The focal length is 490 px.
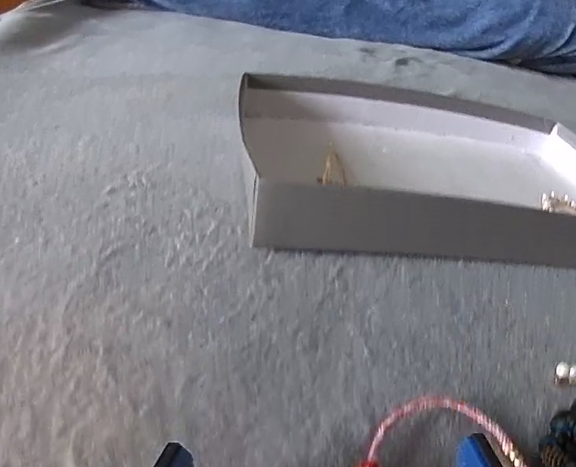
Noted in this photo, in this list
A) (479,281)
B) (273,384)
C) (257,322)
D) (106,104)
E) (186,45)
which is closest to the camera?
(273,384)

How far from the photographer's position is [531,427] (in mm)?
154

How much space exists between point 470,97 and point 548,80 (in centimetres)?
50.4

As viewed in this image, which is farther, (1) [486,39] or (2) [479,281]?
(1) [486,39]

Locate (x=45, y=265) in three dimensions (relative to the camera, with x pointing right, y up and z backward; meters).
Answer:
(-0.110, -0.010, -0.201)

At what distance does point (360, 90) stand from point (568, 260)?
20.8cm

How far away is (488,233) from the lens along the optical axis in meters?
0.23

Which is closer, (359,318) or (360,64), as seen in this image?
(359,318)

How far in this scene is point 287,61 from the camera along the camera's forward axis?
1.822 feet

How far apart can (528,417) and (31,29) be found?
28.49 inches

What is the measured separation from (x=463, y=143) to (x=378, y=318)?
255mm

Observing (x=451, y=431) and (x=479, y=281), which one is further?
(x=479, y=281)

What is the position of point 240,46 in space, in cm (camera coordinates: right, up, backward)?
(-6.4, 24.6, -60.0)

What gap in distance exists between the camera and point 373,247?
225mm

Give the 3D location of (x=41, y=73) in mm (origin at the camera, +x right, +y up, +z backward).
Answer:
(-262, 181, -453)

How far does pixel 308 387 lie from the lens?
0.530ft

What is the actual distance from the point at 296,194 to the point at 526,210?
0.383ft

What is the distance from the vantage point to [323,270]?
0.718ft

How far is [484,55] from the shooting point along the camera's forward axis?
943mm

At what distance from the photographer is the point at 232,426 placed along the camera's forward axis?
14.4 centimetres

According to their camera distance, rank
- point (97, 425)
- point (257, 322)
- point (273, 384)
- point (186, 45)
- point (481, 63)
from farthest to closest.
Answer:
point (481, 63) → point (186, 45) → point (257, 322) → point (273, 384) → point (97, 425)

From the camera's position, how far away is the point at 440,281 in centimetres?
22.3

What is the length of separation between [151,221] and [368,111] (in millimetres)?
217
